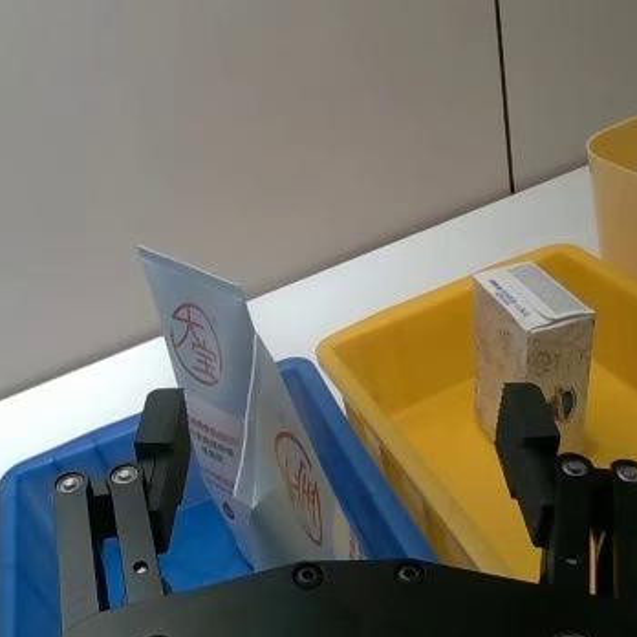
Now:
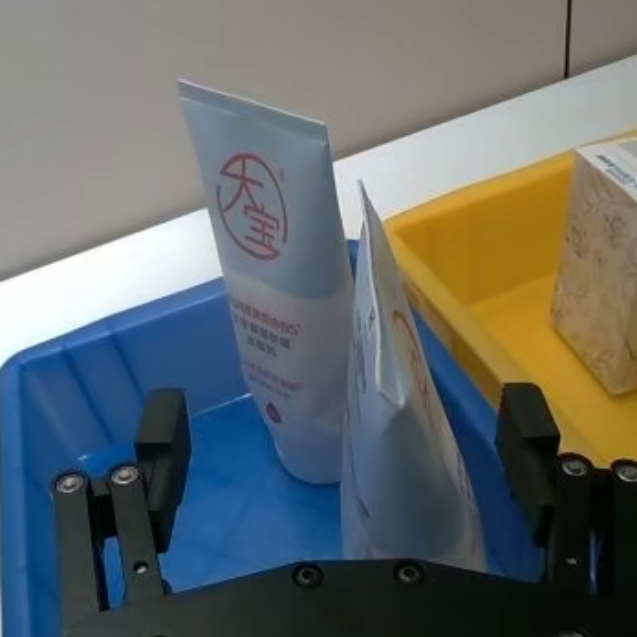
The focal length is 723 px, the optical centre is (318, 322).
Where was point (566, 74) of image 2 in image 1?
[511, 188]
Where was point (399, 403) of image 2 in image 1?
[260, 500]
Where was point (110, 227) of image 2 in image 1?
[103, 346]
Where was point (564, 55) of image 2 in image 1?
[508, 173]
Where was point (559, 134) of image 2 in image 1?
[498, 246]
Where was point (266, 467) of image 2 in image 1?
[228, 557]
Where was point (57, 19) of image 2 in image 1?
[54, 176]
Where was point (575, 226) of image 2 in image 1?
[482, 338]
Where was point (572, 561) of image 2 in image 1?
on the gripper
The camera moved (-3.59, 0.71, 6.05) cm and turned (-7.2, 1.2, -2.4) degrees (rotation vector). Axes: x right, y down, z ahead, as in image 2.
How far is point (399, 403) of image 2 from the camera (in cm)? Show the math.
Match in image 1: (260, 500)
Lens distortion: small
With the camera's turn undone = (260, 500) rotated by (7.2, -1.2, 2.4) degrees = (241, 404)
Disparity in x = 241 - 399 = -158 px
Pixels from centre = 241 - 318 = -77 px
Depth = (focal length × move right - pixels from centre × move ahead) / disparity = (723 × (-3.59) - (-77) × 6.05) / (-158) = (-2595.57 - (-465.85)) / (-158) = -2129.72 / (-158) = 13.5 cm
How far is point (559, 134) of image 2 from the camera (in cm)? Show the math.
Match in image 1: (498, 246)
Lens distortion: small
With the camera's turn undone = (498, 246) rotated by (7.2, -1.2, 2.4) degrees = (491, 161)
Disparity in x = 491 - 559 = -68 px
Pixels from centre = 491 - 318 = 173 px
Depth = (focal length × move right - pixels from centre × move ahead) / disparity = (723 × (-3.59) - 173 × 6.05) / (-68) = (-2595.57 - 1046.65) / (-68) = -3642.22 / (-68) = 53.6 cm
